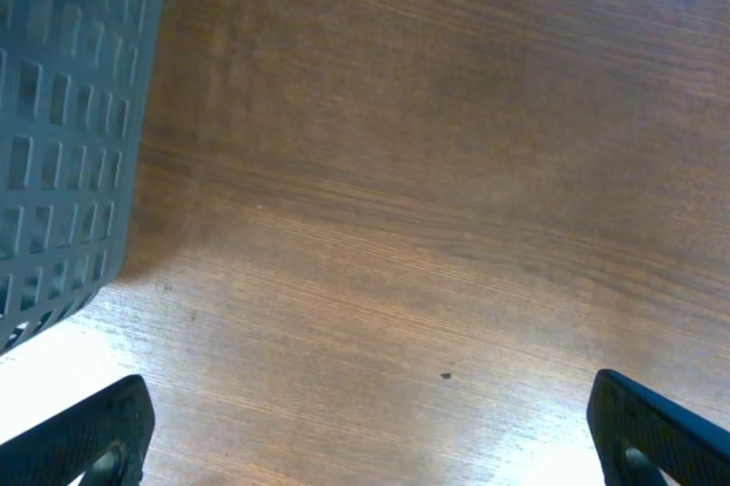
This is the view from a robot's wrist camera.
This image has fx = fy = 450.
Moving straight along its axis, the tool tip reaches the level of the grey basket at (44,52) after 0.173 metres.
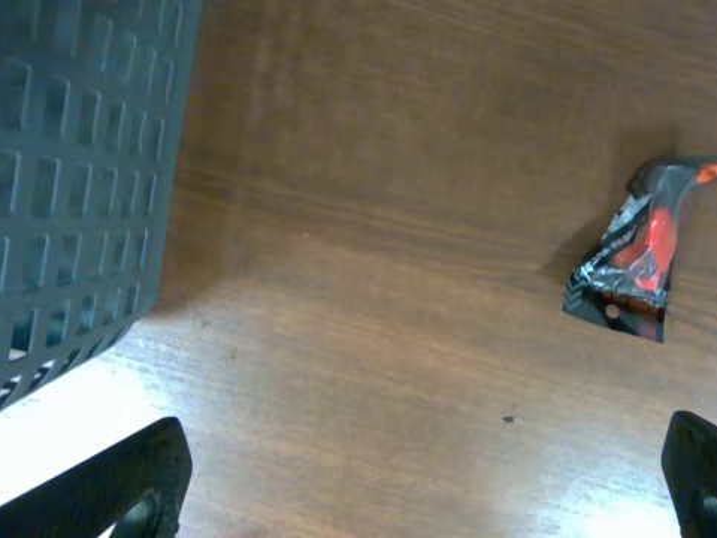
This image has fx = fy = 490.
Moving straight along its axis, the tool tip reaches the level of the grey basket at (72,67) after 0.172 metres.
